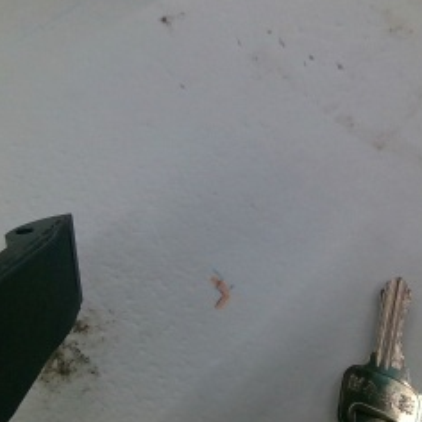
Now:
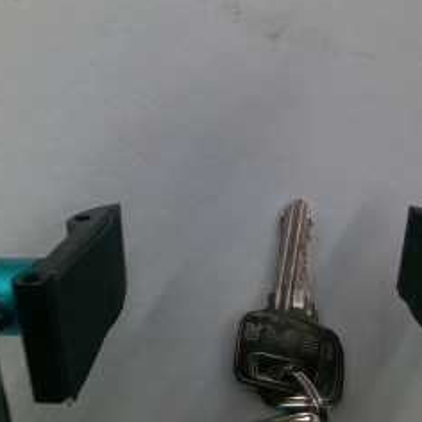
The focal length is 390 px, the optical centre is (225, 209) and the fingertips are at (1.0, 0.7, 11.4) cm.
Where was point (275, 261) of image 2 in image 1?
[376, 326]
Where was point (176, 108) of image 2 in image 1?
[297, 187]
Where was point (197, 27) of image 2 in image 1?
[319, 130]
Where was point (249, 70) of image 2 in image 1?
[358, 169]
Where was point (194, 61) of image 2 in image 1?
[314, 155]
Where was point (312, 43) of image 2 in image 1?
[409, 157]
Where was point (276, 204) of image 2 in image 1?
[375, 279]
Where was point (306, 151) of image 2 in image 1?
[402, 239]
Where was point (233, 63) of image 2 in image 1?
[345, 161]
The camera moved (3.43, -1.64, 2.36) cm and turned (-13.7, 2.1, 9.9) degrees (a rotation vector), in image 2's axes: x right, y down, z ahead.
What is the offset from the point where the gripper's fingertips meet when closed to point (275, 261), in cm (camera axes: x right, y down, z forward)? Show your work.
Same point in image 1: (376, 326)
Lens distortion: small
Corrected for the turn = (376, 326) rotated by (13.7, -2.1, -9.9) degrees = (364, 204)
Disparity in x = 364 - 275 = 89 px
Pixels from centre = 364 - 225 = 139 px
Depth = (focal length * move right - pixels from centre * move ahead) / disparity = (390 * 3.43 - 139 * 2.36) / 89 = (1337.7 - 328.04) / 89 = 1009.66 / 89 = 11.3 cm
Right of the camera = (x - centre x) * depth / focal length = (275 - 225) * 11.3 / 390 = 1.4 cm
Down from the camera = (y - centre y) * depth / focal length = (261 - 209) * 11.3 / 390 = 1.5 cm
From the fingertips = (right, down, depth) - fingertips = (1.4, 1.5, 11.3) - (1.0, 0.7, 11.4) = (0.4, 0.8, -0.1) cm
Between the fingers? yes
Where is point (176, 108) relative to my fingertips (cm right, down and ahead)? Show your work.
Same point in image 1: (297, 187)
Lens distortion: small
Corrected for the turn = (297, 187) rotated by (13.7, -2.1, -9.9) degrees = (272, 80)
Disparity in x = 272 - 176 = 96 px
Pixels from centre = 272 - 225 = 47 px
Depth = (focal length * move right - pixels from centre * move ahead) / disparity = (390 * 3.43 - 47 * 2.36) / 96 = (1337.7 - 110.92) / 96 = 1226.78 / 96 = 12.8 cm
Right of the camera = (x - centre x) * depth / focal length = (176 - 225) * 12.8 / 390 = -1.6 cm
Down from the camera = (y - centre y) * depth / focal length = (108 - 209) * 12.8 / 390 = -3.3 cm
From the fingertips = (right, down, depth) - fingertips = (-1.6, -3.3, 12.8) - (1.0, 0.7, 11.4) = (-2.6, -4.0, 1.4) cm
Between the fingers? no
